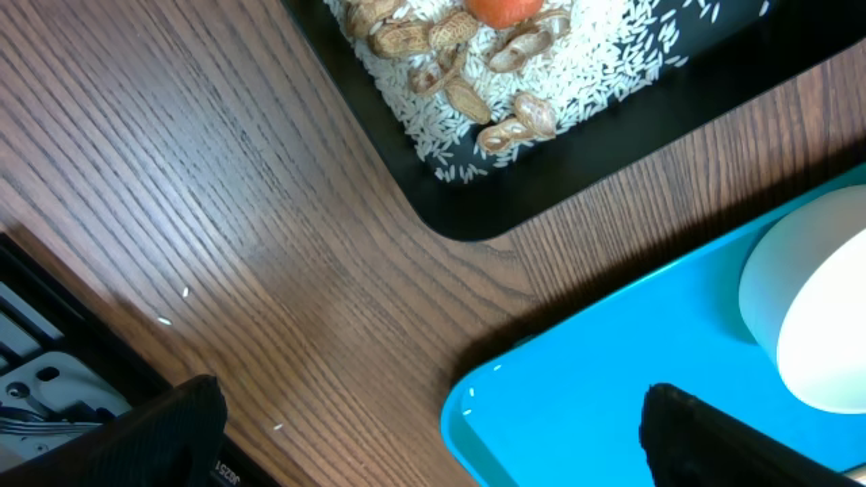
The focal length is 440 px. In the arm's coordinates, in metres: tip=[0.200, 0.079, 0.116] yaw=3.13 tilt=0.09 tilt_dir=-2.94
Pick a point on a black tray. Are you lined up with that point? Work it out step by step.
Black tray: at (753, 52)
Spot straight below the gripper: (409, 206)
Offset right in the image ~ 0.136 m
Offset up in the image ~ 0.070 m
Image right, in the arm's axes = (cos(yaw), sin(yaw)) = (cos(3.13), sin(3.13)) = (-1.000, 0.012)
Image up, in the arm's axes = (-sin(yaw), cos(yaw)) = (-0.012, -1.000)
Move = offset right * image right + offset up * image up = 0.136 * (-1.000, 0.012) + 0.070 * (-0.012, -1.000) = (-0.137, -0.068) m
New position = tip + move = (0.200, 0.079) + (-0.137, -0.068) = (0.063, 0.011) m
Length of the move = sqrt((-0.137)**2 + (-0.068)**2) = 0.153 m
Lined up (within 0.02 m)? 0.153 >= 0.02, so no
